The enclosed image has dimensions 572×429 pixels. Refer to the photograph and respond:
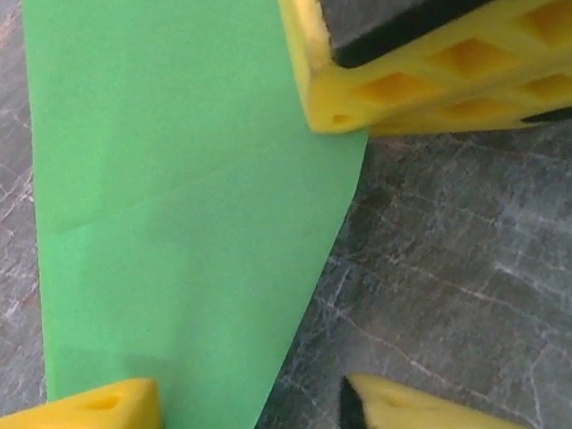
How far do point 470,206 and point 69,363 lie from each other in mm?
98

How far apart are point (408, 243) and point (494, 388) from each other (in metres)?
0.03

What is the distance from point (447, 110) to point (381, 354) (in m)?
0.05

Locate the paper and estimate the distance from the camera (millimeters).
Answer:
(178,204), 117 millimeters

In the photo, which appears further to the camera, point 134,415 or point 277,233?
point 277,233

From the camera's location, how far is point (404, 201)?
0.393 ft

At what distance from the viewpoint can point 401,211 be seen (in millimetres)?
119

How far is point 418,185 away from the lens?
0.397 ft

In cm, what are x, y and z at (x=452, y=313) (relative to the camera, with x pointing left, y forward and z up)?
(-3.4, 10.6, -2.0)

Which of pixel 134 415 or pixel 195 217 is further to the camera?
pixel 195 217

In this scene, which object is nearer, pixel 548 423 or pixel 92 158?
pixel 548 423

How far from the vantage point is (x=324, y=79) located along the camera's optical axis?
0.06m

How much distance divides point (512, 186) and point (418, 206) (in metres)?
0.02

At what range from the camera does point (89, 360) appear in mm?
110

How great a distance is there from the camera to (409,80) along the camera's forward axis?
0.221ft

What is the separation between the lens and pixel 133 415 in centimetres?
7.8

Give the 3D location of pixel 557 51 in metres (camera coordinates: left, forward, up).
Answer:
(-0.028, 0.056, 0.017)

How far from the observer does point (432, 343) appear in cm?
10.4
